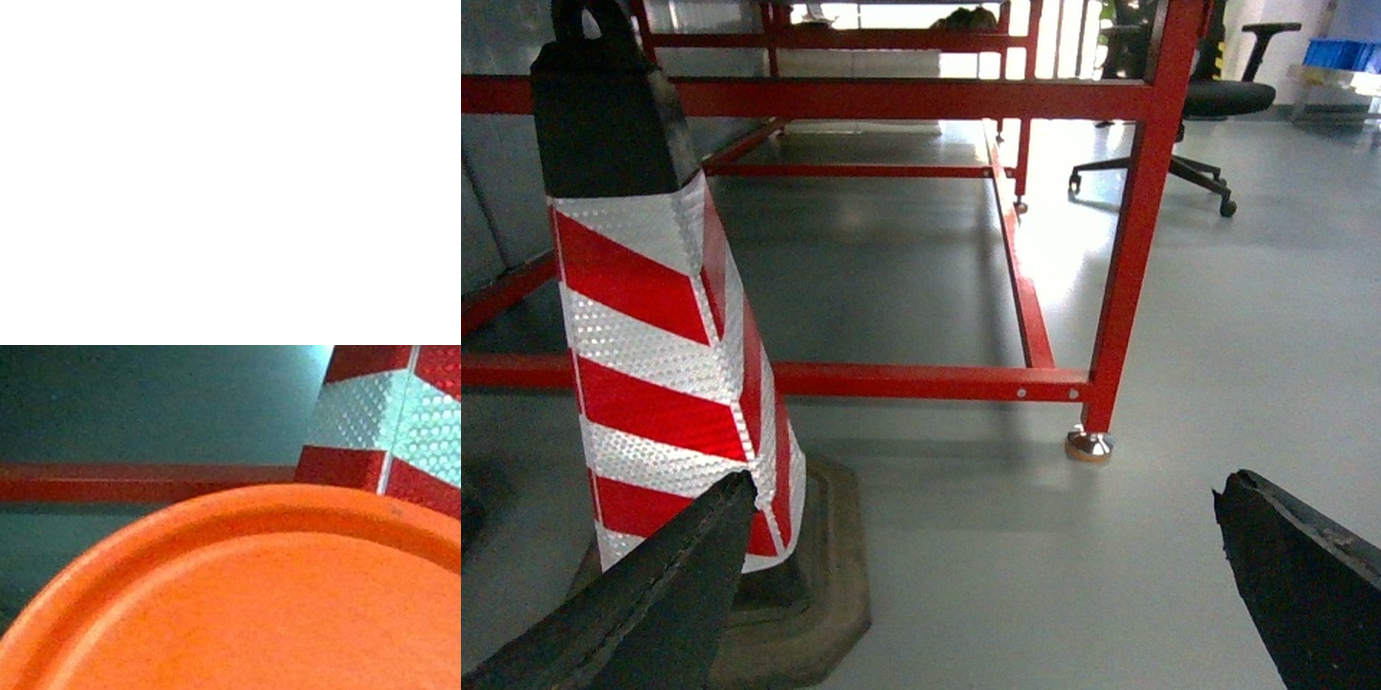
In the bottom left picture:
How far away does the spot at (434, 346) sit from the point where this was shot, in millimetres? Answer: 491 millimetres
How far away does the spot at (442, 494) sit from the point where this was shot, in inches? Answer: 21.7 inches
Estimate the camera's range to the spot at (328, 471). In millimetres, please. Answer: 597 millimetres
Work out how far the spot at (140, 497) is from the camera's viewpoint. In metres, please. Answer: 0.925 metres
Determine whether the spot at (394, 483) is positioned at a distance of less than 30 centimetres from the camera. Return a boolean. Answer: False
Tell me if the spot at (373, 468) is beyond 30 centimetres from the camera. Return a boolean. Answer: True
